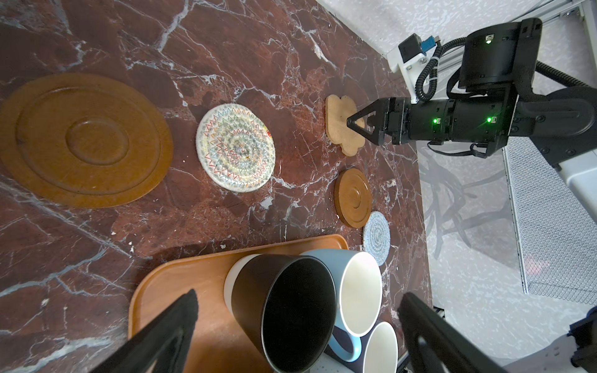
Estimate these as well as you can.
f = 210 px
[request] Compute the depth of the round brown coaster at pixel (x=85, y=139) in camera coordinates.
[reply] approx. 178 millimetres
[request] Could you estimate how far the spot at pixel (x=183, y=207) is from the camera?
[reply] approx. 227 millimetres
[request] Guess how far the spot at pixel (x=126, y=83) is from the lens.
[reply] approx. 206 millimetres
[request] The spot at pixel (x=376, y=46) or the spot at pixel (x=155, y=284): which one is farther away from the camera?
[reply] the spot at pixel (x=376, y=46)
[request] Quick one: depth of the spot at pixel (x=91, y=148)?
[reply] approx. 180 millimetres
